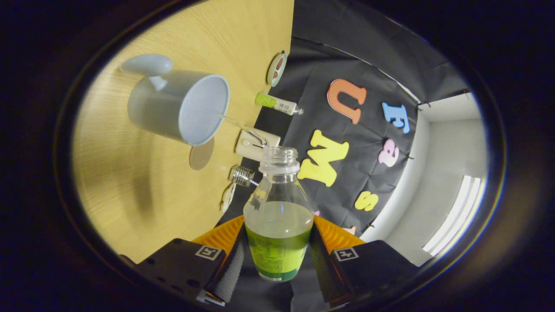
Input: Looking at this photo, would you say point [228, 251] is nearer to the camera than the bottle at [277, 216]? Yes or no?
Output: yes
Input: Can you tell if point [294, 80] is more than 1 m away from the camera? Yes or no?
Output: no
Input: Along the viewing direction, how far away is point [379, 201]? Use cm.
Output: about 93.6 cm
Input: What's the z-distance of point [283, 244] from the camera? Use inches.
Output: about 3.5 in
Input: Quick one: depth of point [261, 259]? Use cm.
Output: about 10.0 cm
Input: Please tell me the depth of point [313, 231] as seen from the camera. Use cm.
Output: about 10.7 cm
